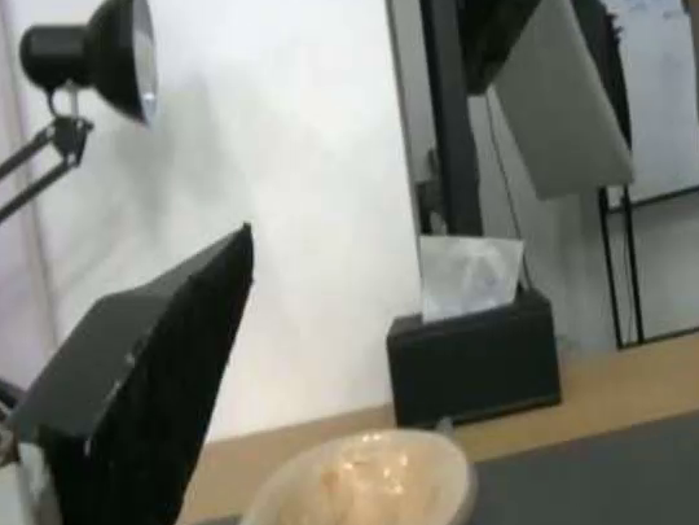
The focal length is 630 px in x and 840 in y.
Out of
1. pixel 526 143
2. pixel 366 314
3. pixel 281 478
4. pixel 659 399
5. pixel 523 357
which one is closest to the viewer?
pixel 281 478

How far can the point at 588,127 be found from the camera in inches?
70.26

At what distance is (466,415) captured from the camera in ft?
2.382

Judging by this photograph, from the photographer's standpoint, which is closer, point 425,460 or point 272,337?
point 425,460

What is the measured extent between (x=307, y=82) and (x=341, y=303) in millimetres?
238

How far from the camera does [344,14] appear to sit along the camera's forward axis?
887 mm

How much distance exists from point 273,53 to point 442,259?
0.338 m

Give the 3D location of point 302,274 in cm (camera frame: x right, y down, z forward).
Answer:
(-6.3, 1.2, 90.8)

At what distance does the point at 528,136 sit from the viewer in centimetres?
204.2

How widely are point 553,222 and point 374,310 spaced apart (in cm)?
222.3

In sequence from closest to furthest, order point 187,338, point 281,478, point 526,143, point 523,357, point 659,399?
point 187,338 < point 281,478 < point 659,399 < point 523,357 < point 526,143

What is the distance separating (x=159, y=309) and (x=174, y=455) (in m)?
0.018

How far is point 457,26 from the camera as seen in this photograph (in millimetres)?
997

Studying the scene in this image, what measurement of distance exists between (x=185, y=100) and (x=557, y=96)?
1.266 m

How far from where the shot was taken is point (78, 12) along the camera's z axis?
942 mm

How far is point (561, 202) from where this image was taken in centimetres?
288.7

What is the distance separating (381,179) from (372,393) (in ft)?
0.747

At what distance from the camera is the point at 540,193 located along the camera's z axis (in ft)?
6.968

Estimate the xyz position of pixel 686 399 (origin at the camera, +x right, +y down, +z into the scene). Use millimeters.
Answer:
(356, 109, 616)

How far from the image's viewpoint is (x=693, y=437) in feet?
1.733

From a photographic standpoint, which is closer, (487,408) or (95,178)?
(487,408)

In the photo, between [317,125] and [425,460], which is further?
[317,125]

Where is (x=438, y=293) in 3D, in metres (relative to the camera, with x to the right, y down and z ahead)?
(0.112, 0.029, 0.772)
